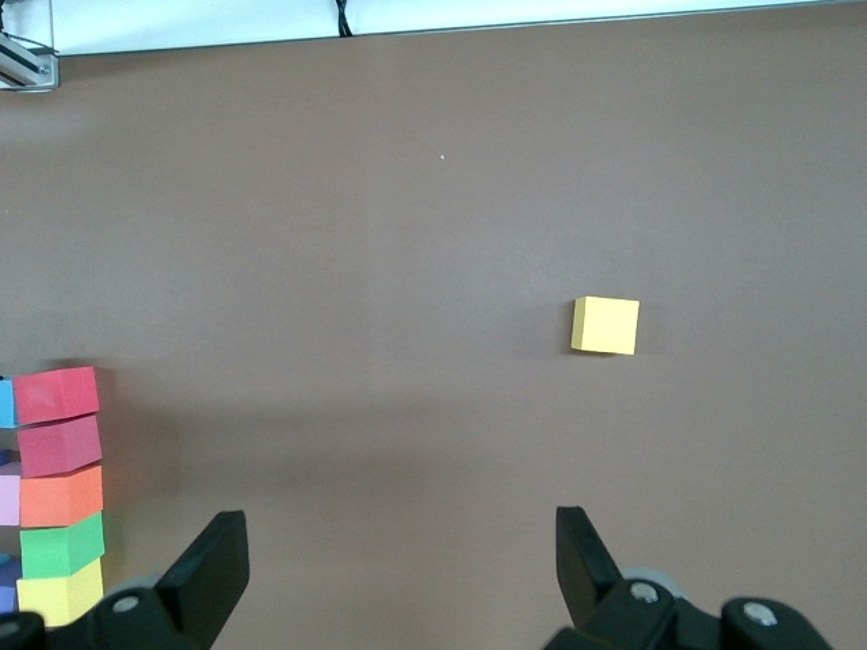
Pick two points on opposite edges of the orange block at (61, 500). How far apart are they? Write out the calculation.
Actual size ≈ 6.4 cm
Edge pixels: (56, 474), (66, 525)
Size in pixels = √((66 - 56)² + (525 - 474)²) = 52 px
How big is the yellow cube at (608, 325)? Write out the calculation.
Actual size ≈ 7.0 cm
Edge pixels: (573, 322), (635, 328)
Size in pixels = √((635 - 573)² + (328 - 322)²) = 62 px
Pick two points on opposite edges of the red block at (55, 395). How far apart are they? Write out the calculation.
Actual size ≈ 5.8 cm
Edge pixels: (52, 372), (59, 418)
Size in pixels = √((59 - 52)² + (418 - 372)²) = 47 px
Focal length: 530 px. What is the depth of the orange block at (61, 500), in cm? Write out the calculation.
Distance = focal length · actual size / size in pixels = 530 · 6.4 / 52 = 65.2 cm
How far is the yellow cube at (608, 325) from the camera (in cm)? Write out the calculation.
Distance = focal length · actual size / size in pixels = 530 · 7.0 / 62 = 59.8 cm
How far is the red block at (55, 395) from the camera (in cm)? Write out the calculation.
Distance = focal length · actual size / size in pixels = 530 · 5.8 / 47 = 65.4 cm
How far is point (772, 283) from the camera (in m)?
0.645
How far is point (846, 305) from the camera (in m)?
0.640
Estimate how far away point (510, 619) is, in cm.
66.7
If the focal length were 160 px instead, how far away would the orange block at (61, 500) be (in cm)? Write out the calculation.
Distance = focal length · actual size / size in pixels = 160 · 6.4 / 52 = 19.7 cm
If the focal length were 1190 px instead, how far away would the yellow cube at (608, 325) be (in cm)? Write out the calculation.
Distance = focal length · actual size / size in pixels = 1190 · 7.0 / 62 = 134.4 cm
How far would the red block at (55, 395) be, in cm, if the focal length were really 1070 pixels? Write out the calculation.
Distance = focal length · actual size / size in pixels = 1070 · 5.8 / 47 = 132.0 cm
